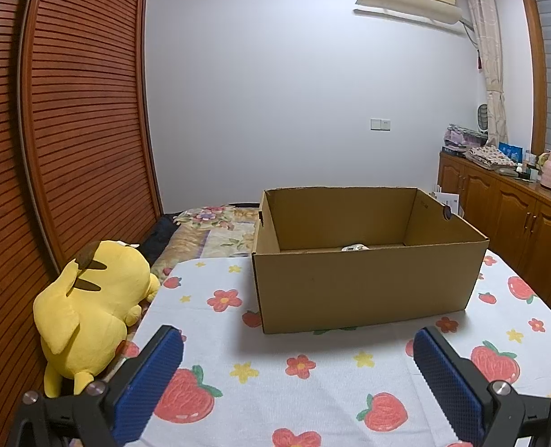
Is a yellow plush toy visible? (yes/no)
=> Yes
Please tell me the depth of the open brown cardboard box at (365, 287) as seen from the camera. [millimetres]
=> 300 mm
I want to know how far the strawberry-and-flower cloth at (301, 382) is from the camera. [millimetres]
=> 261 mm
